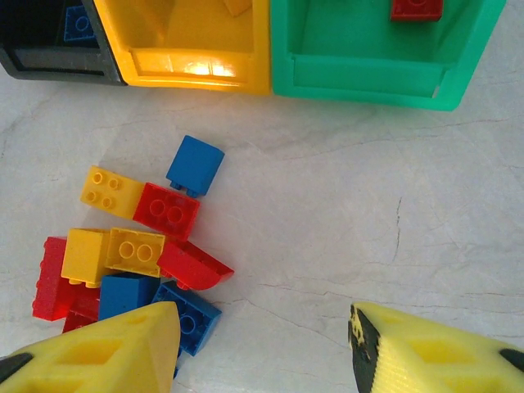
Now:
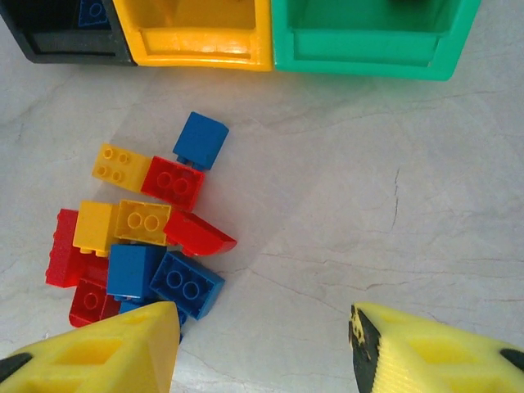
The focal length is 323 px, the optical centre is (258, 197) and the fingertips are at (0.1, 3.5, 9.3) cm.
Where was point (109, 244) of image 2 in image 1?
[100, 275]
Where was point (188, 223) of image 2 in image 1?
[183, 255]
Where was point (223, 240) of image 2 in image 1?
[219, 270]
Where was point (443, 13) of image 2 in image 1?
[448, 41]
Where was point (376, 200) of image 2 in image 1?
[377, 230]
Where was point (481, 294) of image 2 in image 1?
[484, 329]
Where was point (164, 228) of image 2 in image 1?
[158, 259]
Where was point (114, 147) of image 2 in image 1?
[104, 171]
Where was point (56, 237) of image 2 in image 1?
[43, 267]
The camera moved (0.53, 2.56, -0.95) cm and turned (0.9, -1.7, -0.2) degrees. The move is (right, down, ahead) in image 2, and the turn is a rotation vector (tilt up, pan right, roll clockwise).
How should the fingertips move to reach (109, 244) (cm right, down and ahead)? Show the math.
Match in image 1: (100, 275)
Lens distortion: small
Corrected for the turn = (100, 275) rotated by (-0.9, 1.7, 0.2) degrees = (111, 279)
Disparity in y = 279 - 244 = 35 px
Pixels from centre = 279 - 197 = 82 px
Depth = (focal length * move down - pixels from centre * move ahead) / disparity = (323 * 2.56 - 82 * (-0.95)) / 35 = (826.88 - (-77.9)) / 35 = 904.78 / 35 = 25.9 cm
Right of the camera = (x - centre x) * depth / focal length = (109 - 258) * 25.9 / 323 = -11.9 cm
Down from the camera = (y - centre y) * depth / focal length = (244 - 197) * 25.9 / 323 = 3.8 cm
Offset = (right, down, depth) - fingertips = (-11.9, 3.8, 25.9) - (0.1, 3.5, 9.3) = (-12.0, 0.3, 16.6) cm
Would closing now pinch that exact spot? no
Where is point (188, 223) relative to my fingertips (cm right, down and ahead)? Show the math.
Match in image 1: (183, 255)
Lens distortion: small
Corrected for the turn = (183, 255) rotated by (-0.9, 1.7, 0.2) degrees = (193, 260)
Disparity in y = 260 - 223 = 37 px
Pixels from centre = 260 - 197 = 63 px
Depth = (focal length * move down - pixels from centre * move ahead) / disparity = (323 * 2.56 - 63 * (-0.95)) / 37 = (826.88 - (-59.85)) / 37 = 886.73 / 37 = 24.0 cm
Right of the camera = (x - centre x) * depth / focal length = (188 - 258) * 24.0 / 323 = -5.2 cm
Down from the camera = (y - centre y) * depth / focal length = (223 - 197) * 24.0 / 323 = 1.9 cm
Offset = (right, down, depth) - fingertips = (-5.2, 1.9, 24.0) - (0.1, 3.5, 9.3) = (-5.3, -1.6, 14.7) cm
Would closing now pinch that exact spot? no
